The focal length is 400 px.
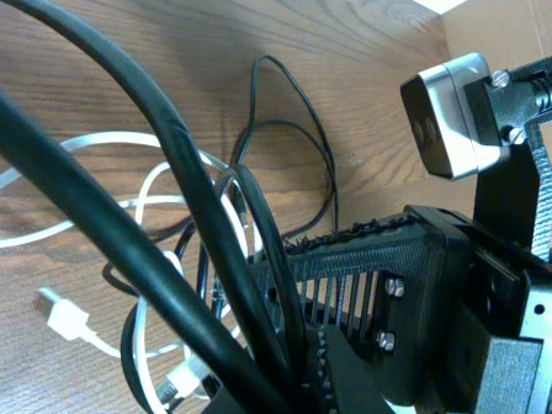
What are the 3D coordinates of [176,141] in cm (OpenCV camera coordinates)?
(-1.7, -1.1, 7.0)

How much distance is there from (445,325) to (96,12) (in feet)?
1.095

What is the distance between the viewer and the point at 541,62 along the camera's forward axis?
0.127m

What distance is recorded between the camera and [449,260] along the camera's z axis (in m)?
0.132

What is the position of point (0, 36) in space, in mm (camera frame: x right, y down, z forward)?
(-181, -112, 272)

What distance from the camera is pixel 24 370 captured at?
0.249m

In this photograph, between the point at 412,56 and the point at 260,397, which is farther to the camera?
the point at 412,56

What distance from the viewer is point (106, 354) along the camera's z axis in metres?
0.282

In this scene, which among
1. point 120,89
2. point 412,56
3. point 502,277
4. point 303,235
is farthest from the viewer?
point 412,56

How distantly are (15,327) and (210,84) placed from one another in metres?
0.253

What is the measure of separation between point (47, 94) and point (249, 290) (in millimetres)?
279

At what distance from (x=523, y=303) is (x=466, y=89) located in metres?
0.071

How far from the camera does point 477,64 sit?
0.423ft

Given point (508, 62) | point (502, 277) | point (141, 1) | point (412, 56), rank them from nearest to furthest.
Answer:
point (502, 277)
point (141, 1)
point (412, 56)
point (508, 62)

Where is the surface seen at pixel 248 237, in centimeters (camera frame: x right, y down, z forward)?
(-2.5, 2.8, 38.0)

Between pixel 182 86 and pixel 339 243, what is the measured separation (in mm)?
265

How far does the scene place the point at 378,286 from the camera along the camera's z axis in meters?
0.148

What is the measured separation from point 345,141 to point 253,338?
478 millimetres

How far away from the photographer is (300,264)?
0.485ft

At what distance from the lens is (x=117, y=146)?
1.027 ft

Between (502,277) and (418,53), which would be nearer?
(502,277)

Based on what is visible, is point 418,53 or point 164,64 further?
point 418,53

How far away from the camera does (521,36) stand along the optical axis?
0.756 m
